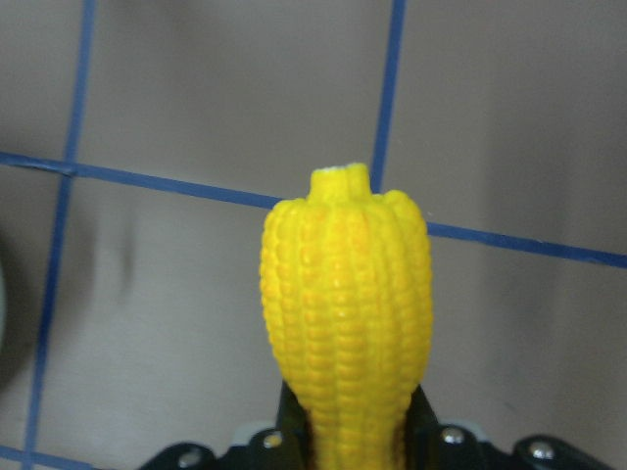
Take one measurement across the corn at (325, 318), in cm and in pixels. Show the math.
Real size ≈ 4.6 cm
Endpoints: (265, 320), (431, 315)
Apparent size = √((431 - 265)² + (320 - 315)²) = 166 px
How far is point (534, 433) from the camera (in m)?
0.342
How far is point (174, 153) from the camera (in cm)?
35.2
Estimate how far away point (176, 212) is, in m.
0.353
